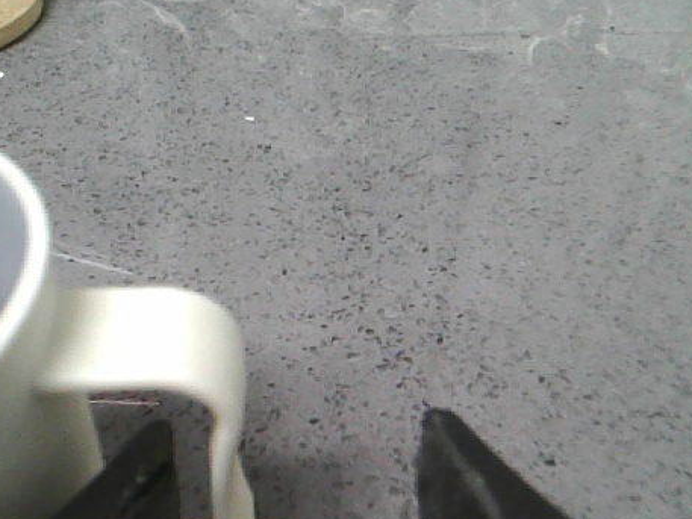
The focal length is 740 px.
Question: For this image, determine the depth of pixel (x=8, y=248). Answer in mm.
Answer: 118 mm

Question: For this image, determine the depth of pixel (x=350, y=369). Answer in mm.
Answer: 210 mm

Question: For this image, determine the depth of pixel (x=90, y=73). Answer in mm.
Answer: 328 mm

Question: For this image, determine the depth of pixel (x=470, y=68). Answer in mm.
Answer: 349 mm

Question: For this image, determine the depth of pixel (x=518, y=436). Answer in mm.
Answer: 198 mm

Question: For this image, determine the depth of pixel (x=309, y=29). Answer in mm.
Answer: 371 mm

